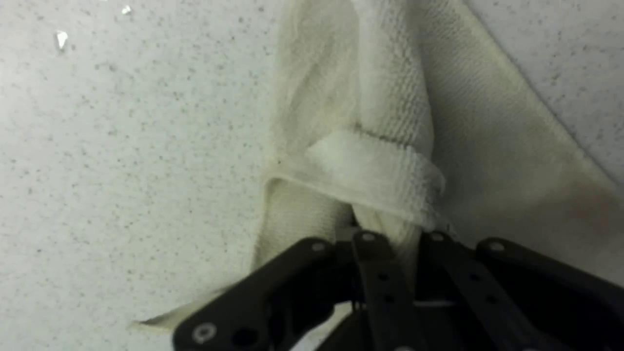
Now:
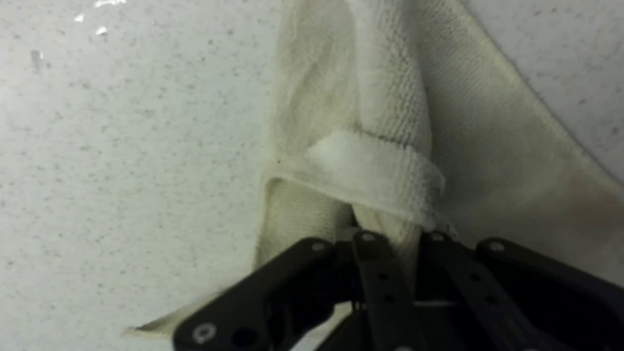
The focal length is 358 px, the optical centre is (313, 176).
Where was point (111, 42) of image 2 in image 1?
[138, 21]
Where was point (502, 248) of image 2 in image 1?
on the gripper
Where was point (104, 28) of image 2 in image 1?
[130, 7]
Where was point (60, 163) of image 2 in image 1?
[87, 148]
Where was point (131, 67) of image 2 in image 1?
[160, 47]
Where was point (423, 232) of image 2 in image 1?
on the gripper
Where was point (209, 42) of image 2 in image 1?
[241, 19]
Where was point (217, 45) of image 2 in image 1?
[249, 22]
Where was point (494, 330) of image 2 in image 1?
on the gripper
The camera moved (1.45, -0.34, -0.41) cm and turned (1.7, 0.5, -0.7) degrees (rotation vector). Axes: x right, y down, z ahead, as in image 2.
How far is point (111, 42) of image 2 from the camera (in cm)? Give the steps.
Match in image 1: (138, 21)
Lens distortion: small
With the camera's turn undone = (138, 21) rotated by (-1.7, -0.5, 0.7) degrees = (138, 31)
Shift in x = 138 − 111 = 27 px
Pixels from centre = 138 − 313 = -175 px
Depth = (focal length × move right − pixels from centre × move ahead) / shift = (358 × 1.45 − (-175) × (-0.41)) / 27 = (519.1 − 71.75) / 27 = 447.35 / 27 = 16.6 cm
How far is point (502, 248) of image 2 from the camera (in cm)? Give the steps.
Match in image 1: it moves with the camera, so can't triangulate
Depth ≈ 11.7 cm
